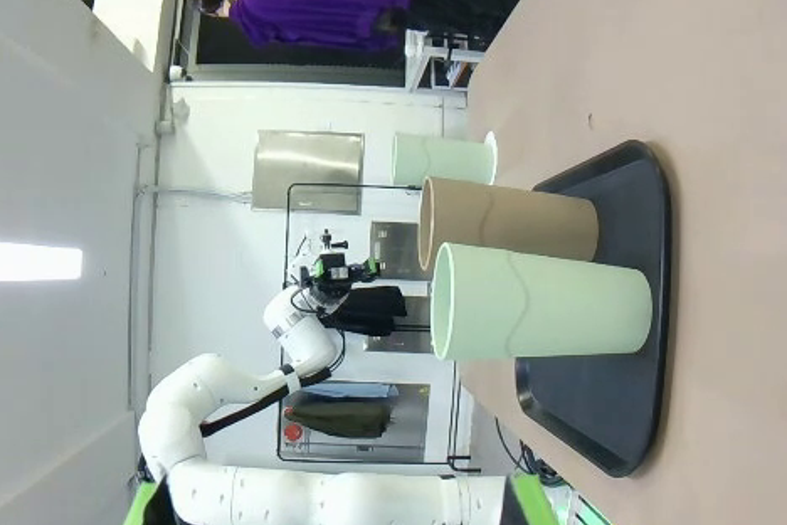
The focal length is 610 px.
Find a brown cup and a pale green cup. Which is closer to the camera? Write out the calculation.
Brown cup: at (463, 212), depth ≈ 50.4 cm
Pale green cup: at (503, 303), depth ≈ 40.3 cm
Comparison: 40.3 < 50.4
Closer: pale green cup
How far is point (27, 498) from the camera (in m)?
2.724
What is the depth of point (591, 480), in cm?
50.4
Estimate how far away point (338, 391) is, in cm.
412.8
